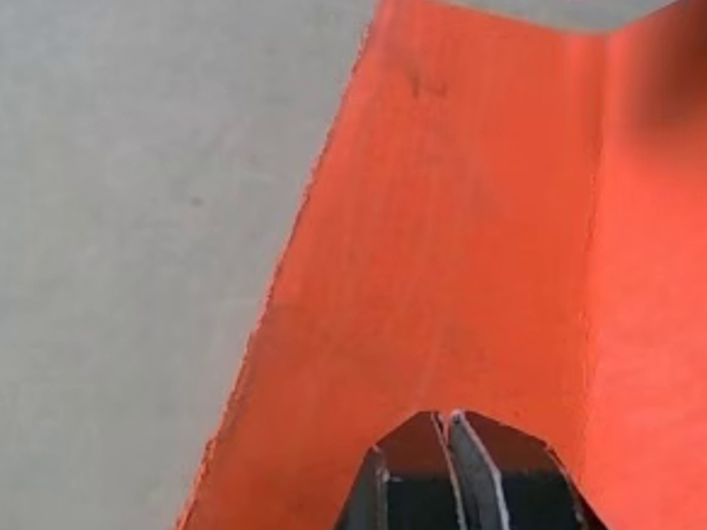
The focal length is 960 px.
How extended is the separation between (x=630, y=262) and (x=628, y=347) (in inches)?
0.56

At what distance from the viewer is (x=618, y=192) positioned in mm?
138

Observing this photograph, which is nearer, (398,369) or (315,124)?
(398,369)

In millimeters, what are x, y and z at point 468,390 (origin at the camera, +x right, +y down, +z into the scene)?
(14, 15, 111)

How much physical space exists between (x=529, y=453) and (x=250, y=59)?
0.080 metres

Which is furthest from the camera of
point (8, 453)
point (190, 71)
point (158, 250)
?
point (190, 71)

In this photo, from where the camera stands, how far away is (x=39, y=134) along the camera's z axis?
0.408 feet

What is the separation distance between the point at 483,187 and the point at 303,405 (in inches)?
1.82

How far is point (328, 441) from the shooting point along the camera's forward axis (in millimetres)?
102

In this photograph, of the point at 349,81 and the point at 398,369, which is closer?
the point at 398,369

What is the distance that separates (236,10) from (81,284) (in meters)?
0.057

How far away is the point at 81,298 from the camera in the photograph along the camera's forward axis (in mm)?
109

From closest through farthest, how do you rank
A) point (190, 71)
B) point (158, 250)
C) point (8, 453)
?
point (8, 453) → point (158, 250) → point (190, 71)

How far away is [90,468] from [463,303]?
0.050 metres

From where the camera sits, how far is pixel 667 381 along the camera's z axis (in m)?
0.109

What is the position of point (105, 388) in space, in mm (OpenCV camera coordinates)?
(-26, 13, 102)

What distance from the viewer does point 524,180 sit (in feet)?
0.451

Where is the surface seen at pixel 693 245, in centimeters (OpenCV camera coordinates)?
(4.3, -0.2, 12.0)

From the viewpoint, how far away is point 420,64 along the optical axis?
0.147 metres

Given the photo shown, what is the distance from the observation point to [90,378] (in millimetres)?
102

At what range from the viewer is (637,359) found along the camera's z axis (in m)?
0.115

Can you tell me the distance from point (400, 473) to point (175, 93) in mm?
73

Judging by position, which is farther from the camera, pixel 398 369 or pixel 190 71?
pixel 190 71
